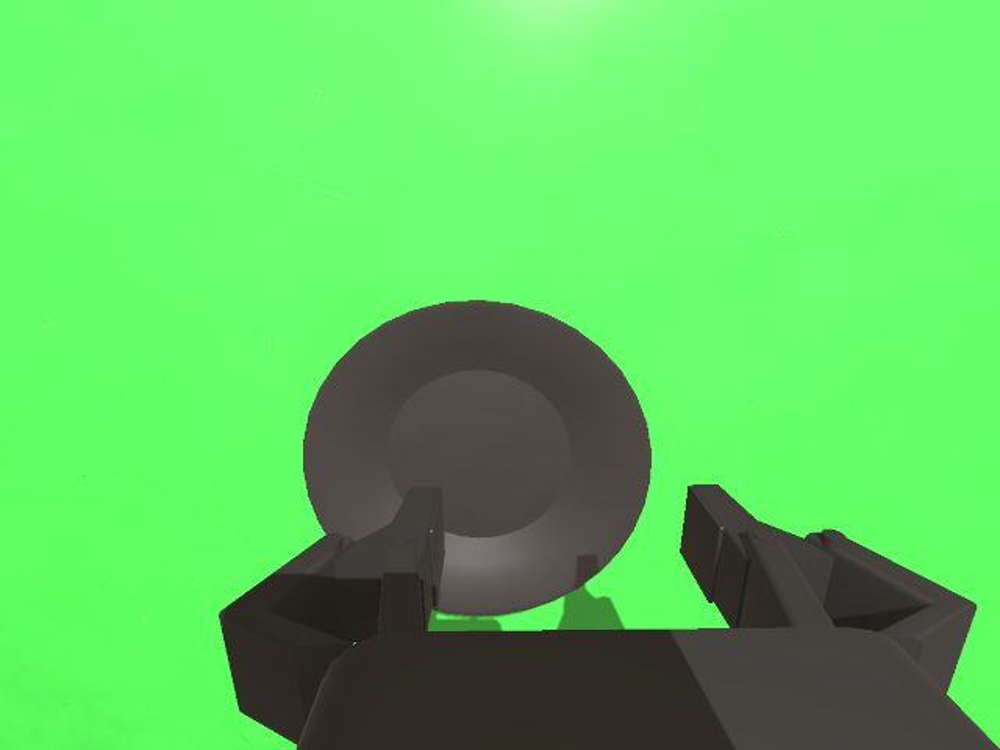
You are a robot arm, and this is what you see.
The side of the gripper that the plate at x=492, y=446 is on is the left.
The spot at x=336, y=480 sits 15 centimetres from the gripper's fingertips.
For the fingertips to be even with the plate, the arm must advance 12 centimetres.
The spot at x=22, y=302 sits 29 centimetres from the gripper's fingertips.
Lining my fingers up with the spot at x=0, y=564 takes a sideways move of 31 centimetres to the left.
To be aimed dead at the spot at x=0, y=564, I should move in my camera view down.
